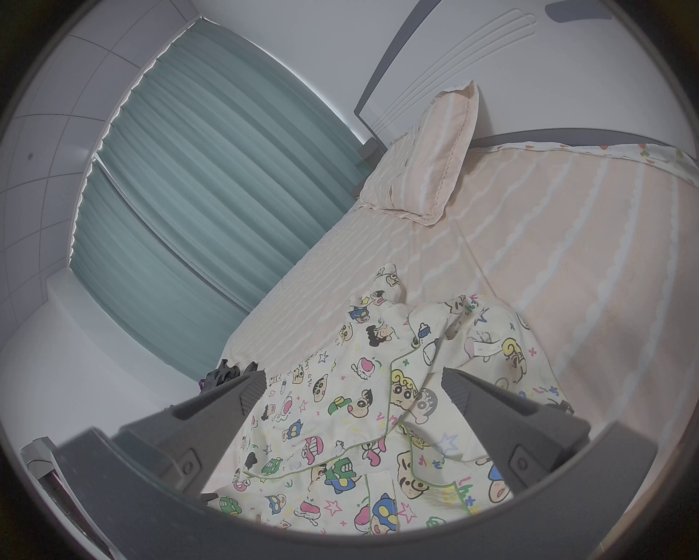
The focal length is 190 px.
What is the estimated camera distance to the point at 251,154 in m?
1.170

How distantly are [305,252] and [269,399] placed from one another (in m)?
1.296

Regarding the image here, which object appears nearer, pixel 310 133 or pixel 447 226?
pixel 447 226

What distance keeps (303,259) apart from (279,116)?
1.136m

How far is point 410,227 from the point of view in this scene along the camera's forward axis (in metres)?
0.453

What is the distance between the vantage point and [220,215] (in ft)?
4.242

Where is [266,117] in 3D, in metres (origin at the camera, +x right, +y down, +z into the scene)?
(-0.625, -1.232, 1.077)

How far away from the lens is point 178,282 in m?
1.419

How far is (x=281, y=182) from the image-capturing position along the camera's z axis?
51.74 inches

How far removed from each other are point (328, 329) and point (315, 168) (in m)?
1.362

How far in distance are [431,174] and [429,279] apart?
290 mm

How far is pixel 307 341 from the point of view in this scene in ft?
1.496

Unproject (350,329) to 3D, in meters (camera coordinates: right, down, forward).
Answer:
(0.002, 0.088, 0.334)

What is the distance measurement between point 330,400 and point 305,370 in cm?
10.9

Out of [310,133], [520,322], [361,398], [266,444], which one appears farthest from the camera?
[310,133]

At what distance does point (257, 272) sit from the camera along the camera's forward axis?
155.4cm

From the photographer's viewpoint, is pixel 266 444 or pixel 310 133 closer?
pixel 266 444

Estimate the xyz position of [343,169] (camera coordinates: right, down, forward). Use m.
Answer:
(-0.042, -0.896, 1.397)

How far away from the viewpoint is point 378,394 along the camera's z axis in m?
0.205

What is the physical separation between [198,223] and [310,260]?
112.0cm

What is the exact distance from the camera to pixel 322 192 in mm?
1422

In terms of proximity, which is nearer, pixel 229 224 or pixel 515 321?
pixel 515 321

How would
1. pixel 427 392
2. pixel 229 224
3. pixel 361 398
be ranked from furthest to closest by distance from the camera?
pixel 229 224
pixel 361 398
pixel 427 392
